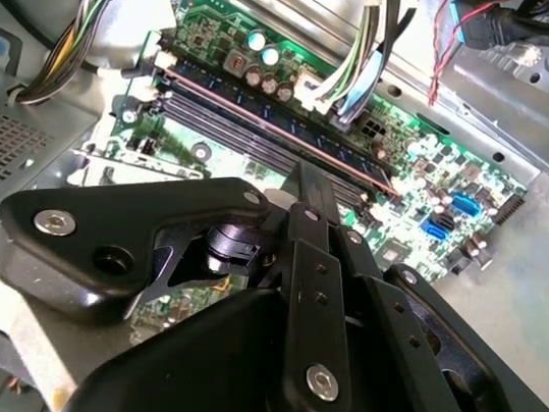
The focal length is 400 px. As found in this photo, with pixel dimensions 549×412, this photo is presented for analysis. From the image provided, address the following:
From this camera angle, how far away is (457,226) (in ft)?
0.880

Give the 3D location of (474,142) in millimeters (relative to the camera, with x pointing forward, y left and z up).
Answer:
(247, -125, 40)

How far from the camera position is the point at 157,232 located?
0.083 metres

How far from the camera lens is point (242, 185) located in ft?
0.385

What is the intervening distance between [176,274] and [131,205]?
2.6 centimetres

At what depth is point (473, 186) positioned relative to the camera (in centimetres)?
25.2

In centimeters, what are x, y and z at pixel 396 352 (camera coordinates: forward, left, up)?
(7.6, -2.3, -2.8)

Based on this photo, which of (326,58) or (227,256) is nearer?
(227,256)

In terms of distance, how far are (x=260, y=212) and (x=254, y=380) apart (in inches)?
2.01

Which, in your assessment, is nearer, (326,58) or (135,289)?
(135,289)

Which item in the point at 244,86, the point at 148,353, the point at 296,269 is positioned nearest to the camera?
the point at 148,353

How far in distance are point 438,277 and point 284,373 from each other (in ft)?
0.864

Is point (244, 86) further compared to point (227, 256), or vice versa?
point (244, 86)

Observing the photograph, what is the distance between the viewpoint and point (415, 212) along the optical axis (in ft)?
0.862

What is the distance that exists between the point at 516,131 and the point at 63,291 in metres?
0.165

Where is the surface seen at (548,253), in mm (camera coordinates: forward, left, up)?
(230, -162, -28)

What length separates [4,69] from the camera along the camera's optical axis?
0.224 metres

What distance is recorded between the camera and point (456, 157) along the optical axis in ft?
0.797

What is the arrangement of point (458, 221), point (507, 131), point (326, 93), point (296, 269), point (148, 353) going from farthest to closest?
point (458, 221) > point (326, 93) > point (507, 131) > point (296, 269) > point (148, 353)

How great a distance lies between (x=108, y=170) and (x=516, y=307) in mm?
258

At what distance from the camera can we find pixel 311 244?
104 mm

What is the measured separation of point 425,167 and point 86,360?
0.225 metres

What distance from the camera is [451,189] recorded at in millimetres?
254
